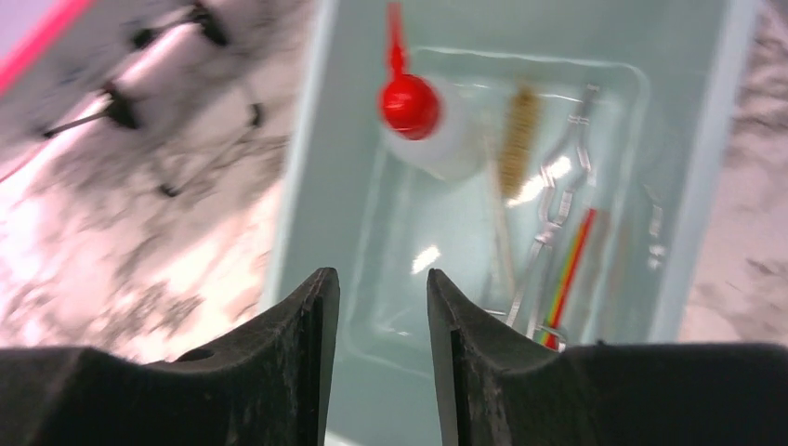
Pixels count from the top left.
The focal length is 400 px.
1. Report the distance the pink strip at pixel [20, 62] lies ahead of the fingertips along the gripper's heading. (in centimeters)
8.5 centimeters
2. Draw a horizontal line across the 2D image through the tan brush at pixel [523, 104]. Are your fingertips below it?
yes
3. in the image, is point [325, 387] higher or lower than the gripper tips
lower
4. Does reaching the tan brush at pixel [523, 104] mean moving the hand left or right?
right
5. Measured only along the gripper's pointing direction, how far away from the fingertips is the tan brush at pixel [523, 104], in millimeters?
203 millimeters
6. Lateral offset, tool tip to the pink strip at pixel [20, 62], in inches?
left 6.2 inches
